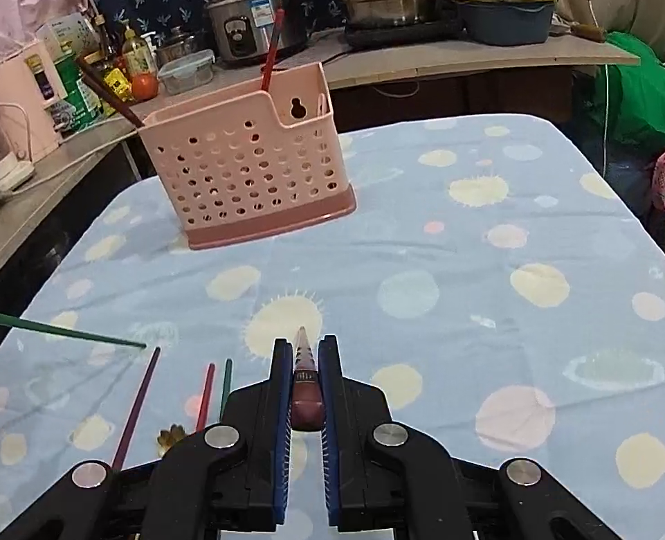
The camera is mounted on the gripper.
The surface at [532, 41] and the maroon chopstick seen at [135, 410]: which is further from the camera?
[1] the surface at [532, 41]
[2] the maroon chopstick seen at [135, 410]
1

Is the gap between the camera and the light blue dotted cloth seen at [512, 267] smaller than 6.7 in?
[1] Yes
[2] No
2

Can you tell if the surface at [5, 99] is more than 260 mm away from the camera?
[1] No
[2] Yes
2

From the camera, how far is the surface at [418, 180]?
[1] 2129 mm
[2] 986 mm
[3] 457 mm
3

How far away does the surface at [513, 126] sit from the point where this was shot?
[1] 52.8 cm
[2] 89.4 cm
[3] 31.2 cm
1

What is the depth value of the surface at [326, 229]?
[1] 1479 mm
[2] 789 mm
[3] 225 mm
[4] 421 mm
4

